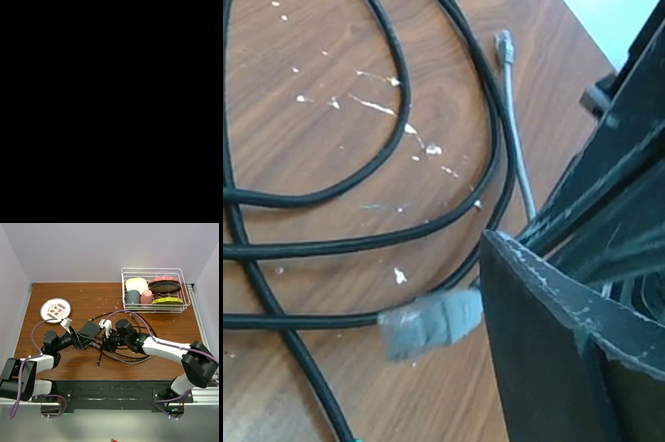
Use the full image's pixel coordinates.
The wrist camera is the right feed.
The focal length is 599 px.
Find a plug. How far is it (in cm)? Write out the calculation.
Pixel: (433, 322)
Opposite edges: (423, 297), (441, 346)
Apparent size = √((441 - 423)² + (346 - 297)²) = 52 px
Physical size ≈ 1.3 cm
Distance from the camera = focal length · physical size / apparent size = 599 · 1.3 / 52 = 15.0 cm
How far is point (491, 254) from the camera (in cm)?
13.5
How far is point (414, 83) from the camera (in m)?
0.426
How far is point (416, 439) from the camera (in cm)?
28.5
